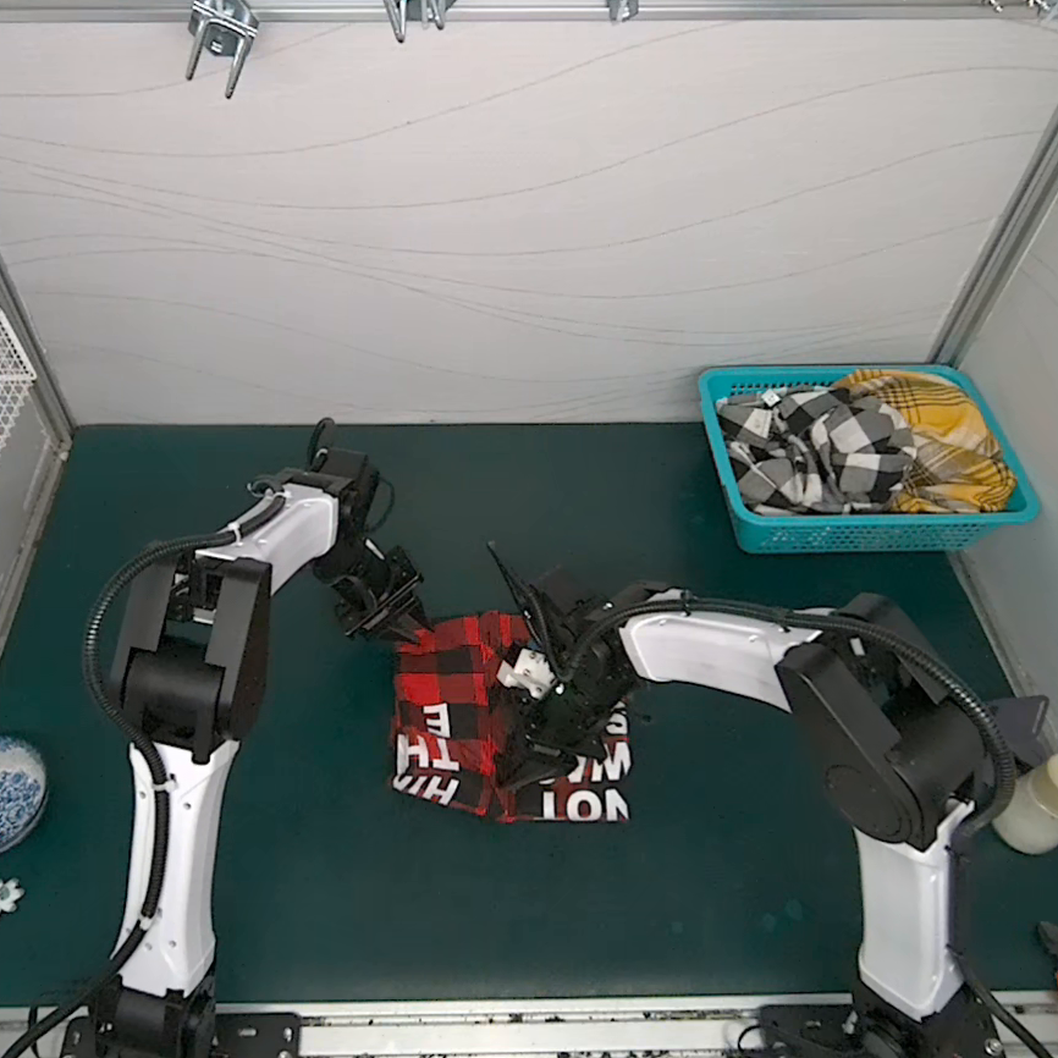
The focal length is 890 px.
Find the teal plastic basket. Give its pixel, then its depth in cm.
(755, 532), 106.8 cm
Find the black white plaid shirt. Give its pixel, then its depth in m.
(805, 450), 1.119 m
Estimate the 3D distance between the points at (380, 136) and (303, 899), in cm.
77.5
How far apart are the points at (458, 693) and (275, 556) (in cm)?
33.8
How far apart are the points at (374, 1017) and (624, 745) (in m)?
0.34
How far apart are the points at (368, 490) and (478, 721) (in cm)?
26.6
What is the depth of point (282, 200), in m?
1.02
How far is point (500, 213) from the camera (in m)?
1.03
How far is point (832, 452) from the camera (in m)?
1.10
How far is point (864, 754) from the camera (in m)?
0.52
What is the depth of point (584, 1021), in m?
0.78
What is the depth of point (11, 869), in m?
0.84
